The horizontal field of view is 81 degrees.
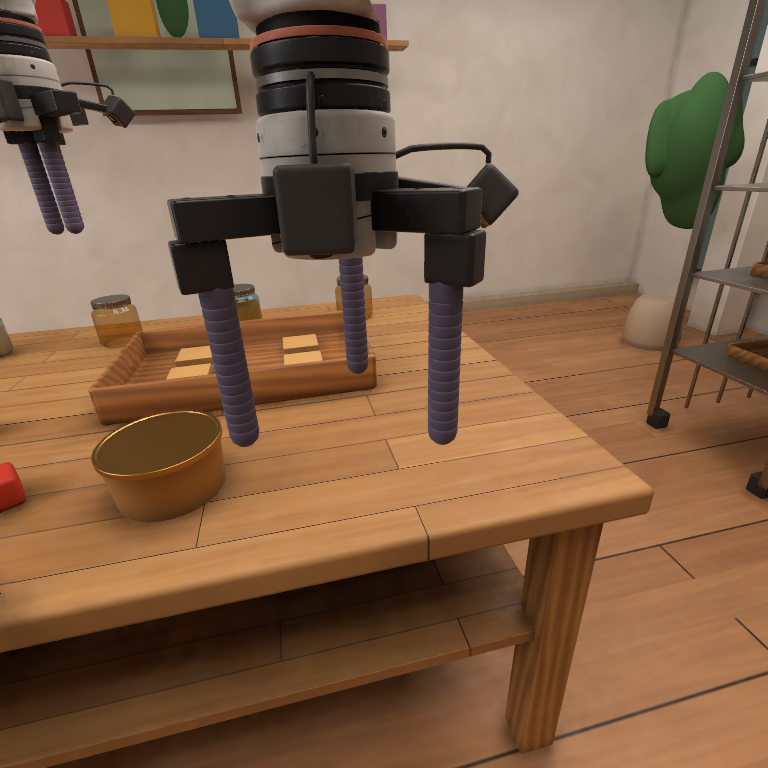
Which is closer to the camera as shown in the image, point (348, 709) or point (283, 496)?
point (283, 496)

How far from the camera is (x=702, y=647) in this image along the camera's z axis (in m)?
1.18

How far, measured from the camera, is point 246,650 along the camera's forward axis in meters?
0.81

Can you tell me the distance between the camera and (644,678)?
111.5 centimetres

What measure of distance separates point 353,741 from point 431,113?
370.6cm

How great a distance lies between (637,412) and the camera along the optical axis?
7.485 feet

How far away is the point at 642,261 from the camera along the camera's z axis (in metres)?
4.18

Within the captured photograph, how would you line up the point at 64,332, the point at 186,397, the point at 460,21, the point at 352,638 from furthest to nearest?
the point at 460,21 > the point at 64,332 > the point at 186,397 > the point at 352,638

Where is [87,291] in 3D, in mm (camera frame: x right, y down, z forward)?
(-2214, -691, 3327)

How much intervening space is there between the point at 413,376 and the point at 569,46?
3700 millimetres

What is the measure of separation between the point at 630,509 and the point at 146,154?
358.5cm

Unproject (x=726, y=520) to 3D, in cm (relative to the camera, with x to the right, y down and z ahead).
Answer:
(121.9, 48.6, 158.5)

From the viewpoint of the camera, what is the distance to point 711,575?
1381 mm

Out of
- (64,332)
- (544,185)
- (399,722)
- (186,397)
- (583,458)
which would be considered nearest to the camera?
(583,458)

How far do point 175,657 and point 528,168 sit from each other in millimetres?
3988

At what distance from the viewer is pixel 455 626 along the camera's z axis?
0.84 m

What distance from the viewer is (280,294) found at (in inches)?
143.88

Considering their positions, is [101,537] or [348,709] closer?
[101,537]

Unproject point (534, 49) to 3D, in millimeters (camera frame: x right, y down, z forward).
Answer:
(1123, -2496, 3325)

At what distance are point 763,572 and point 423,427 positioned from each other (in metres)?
1.34

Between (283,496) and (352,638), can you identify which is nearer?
(283,496)

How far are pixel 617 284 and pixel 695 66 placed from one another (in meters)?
1.72

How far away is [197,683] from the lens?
0.77 metres
